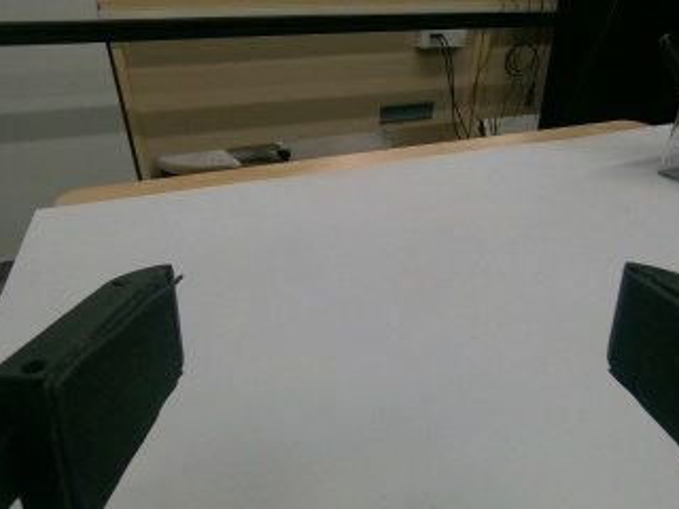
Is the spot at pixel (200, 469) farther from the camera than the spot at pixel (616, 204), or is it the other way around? Out of the spot at pixel (200, 469) and the spot at pixel (616, 204), the one further from the camera is the spot at pixel (616, 204).
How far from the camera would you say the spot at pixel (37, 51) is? Along the camera's viewing axis, the spot at pixel (37, 51) is 1.141 m out.
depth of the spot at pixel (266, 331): Seen from the camera, the spot at pixel (266, 331) lies at a depth of 0.250 m.
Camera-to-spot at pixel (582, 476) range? The depth of the spot at pixel (582, 476) is 0.176 m.
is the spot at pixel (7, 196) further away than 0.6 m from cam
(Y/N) Y.
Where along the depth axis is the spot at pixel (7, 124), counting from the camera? Looking through the camera, the spot at pixel (7, 124) is about 1.186 m away.
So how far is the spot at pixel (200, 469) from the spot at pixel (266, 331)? From the spot at pixel (200, 469) to the spot at pixel (266, 331) it is 0.084 m.
